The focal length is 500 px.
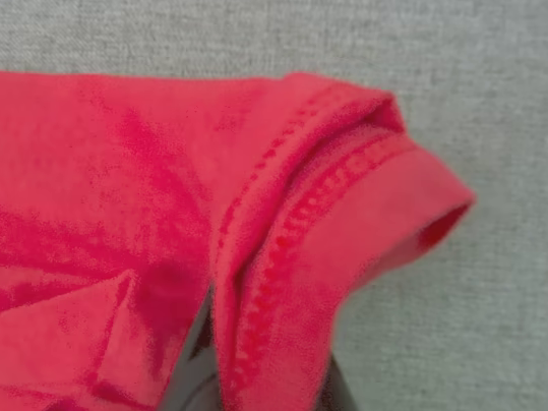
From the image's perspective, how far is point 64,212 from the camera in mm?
130

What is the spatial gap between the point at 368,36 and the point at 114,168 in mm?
76

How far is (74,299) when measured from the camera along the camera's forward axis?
0.127 meters

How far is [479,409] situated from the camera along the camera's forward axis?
129mm

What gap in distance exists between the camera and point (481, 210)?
134mm

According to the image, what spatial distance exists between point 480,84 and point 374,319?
0.068 meters

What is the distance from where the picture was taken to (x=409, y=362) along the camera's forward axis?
131 millimetres

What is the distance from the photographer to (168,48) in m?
0.137

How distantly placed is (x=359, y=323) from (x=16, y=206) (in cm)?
9.8

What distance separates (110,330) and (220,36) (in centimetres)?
8.4

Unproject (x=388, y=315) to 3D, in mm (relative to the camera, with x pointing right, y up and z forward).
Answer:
(30, -29, 132)

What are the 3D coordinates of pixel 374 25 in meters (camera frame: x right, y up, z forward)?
(0.026, 0.048, 0.138)

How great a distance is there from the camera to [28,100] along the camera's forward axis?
0.442ft

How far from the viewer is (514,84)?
13.7 centimetres

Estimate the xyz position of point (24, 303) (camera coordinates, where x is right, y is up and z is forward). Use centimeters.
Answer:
(-6.9, -2.7, 13.1)

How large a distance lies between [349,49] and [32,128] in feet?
0.288

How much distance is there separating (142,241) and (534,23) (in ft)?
0.391

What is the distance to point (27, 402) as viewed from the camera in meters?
0.129
